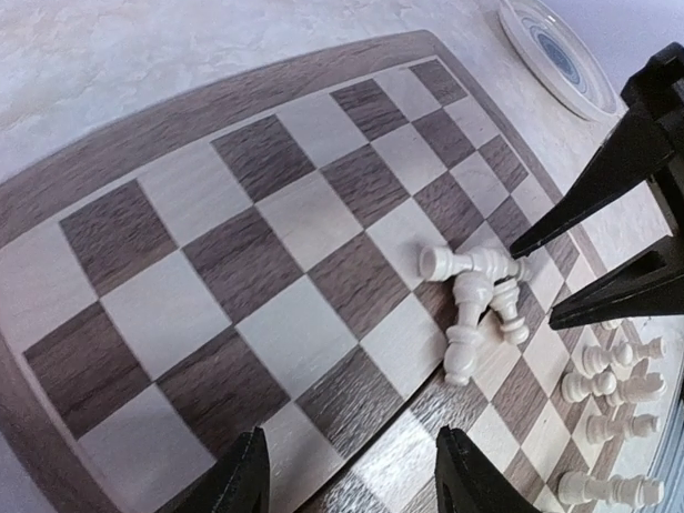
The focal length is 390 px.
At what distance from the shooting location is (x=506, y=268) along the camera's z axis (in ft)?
0.508

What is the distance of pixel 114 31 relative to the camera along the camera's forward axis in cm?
15.7

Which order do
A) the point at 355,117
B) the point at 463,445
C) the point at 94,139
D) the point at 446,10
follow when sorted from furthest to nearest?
the point at 446,10 > the point at 355,117 > the point at 94,139 > the point at 463,445

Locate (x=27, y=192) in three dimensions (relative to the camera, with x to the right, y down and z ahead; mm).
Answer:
(-105, -21, 100)

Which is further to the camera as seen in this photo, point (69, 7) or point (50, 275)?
point (69, 7)

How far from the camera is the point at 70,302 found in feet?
0.320

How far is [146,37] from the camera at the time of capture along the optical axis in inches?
6.45

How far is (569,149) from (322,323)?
11.71 inches

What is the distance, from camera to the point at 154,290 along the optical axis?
110mm

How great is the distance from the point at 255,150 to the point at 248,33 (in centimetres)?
10.1

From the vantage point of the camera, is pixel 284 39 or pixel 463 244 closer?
pixel 463 244

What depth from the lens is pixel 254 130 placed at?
14.4cm

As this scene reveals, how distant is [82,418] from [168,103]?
0.113m

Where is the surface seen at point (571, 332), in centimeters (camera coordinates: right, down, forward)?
(12.4, 4.1, 18.5)

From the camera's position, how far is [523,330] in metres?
0.152

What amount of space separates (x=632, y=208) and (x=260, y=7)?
0.399 meters

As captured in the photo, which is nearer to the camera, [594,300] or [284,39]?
[594,300]

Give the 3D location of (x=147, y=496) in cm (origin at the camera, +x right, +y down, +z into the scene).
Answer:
(-5.6, 6.9, 8.8)

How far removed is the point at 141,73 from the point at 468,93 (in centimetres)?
18.0

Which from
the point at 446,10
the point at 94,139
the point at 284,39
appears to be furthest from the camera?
the point at 446,10

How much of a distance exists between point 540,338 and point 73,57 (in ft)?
0.879

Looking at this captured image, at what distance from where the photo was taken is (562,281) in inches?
7.62

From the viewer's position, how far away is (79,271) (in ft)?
0.333
